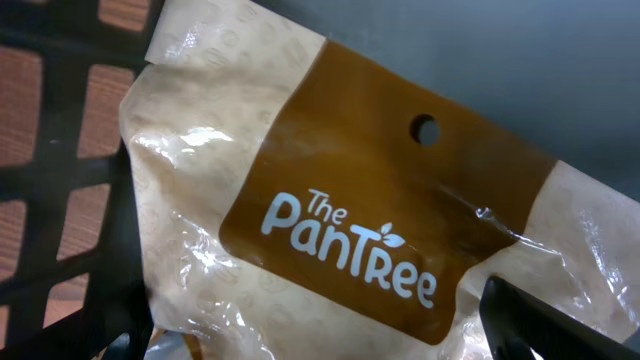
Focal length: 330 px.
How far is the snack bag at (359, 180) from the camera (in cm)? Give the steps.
True size ≈ 12.6 cm
Opposite edges: (134, 180), (593, 180)
Apparent size = 593 - 134 = 459 px
Depth = focal length * true size / apparent size = 330 * 12.6 / 459 = 9.1 cm
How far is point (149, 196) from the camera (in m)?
0.087
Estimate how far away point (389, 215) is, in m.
0.089
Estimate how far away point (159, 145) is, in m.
0.087
